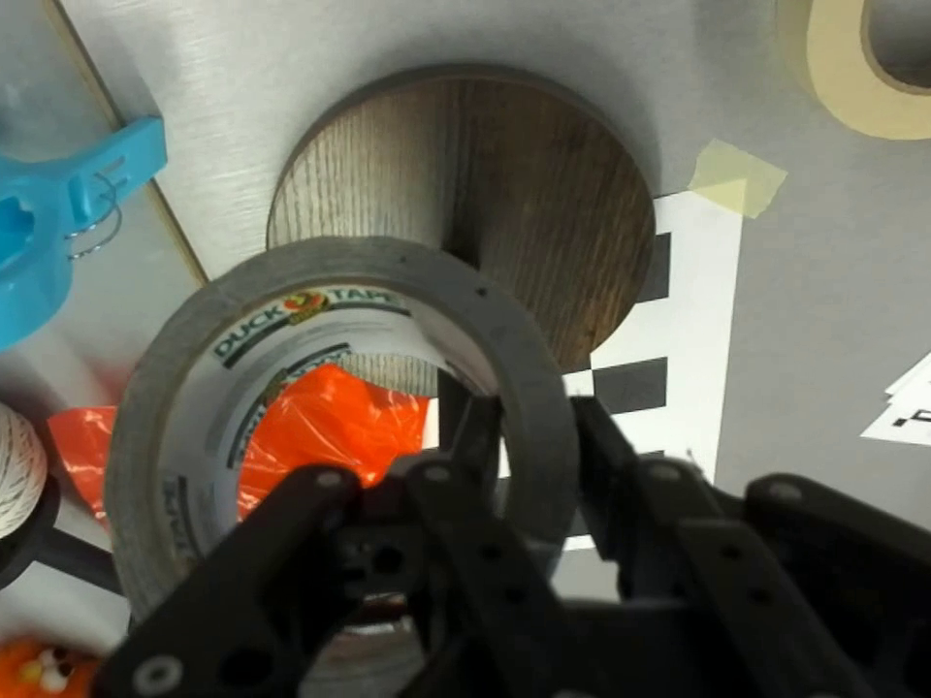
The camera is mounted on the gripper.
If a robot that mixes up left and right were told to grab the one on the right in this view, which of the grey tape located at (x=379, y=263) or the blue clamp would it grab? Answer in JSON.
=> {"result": "the blue clamp"}
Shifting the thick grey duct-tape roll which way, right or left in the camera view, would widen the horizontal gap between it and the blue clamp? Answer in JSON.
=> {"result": "right"}
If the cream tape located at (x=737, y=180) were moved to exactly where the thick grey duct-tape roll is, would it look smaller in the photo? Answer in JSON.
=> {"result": "no"}
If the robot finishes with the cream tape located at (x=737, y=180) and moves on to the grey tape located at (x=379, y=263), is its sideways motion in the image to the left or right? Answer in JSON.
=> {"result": "left"}
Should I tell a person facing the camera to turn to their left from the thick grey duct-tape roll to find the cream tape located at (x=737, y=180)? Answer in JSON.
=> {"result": "yes"}
